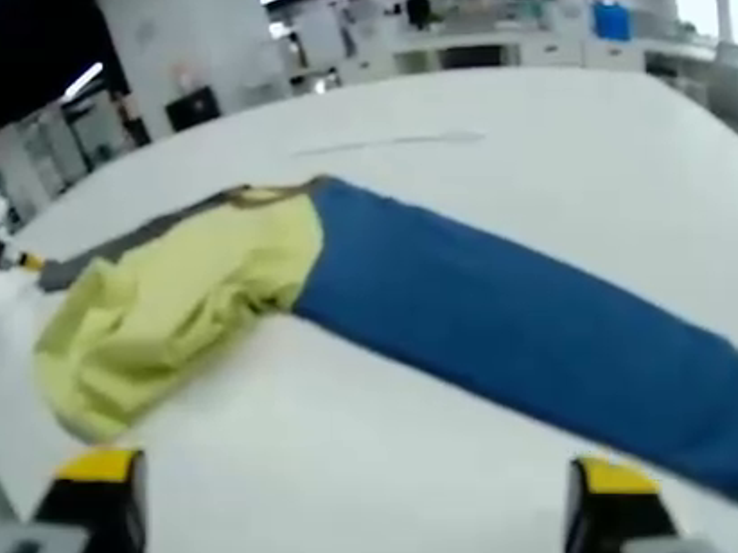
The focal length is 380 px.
### Give an estimate of the distance between the spot at (137,166) and the spot at (194,137).
(A) 0.22 m
(B) 0.11 m
(A)

### Between the spot at (162,2) and the spot at (543,473), which is further from where the shot was taken?
(A) the spot at (162,2)
(B) the spot at (543,473)
(A)

### Between the spot at (343,115) and the spot at (194,137), how much farther out is the latter?
(A) 0.39 m
(B) 0.18 m
(C) 0.09 m
(A)

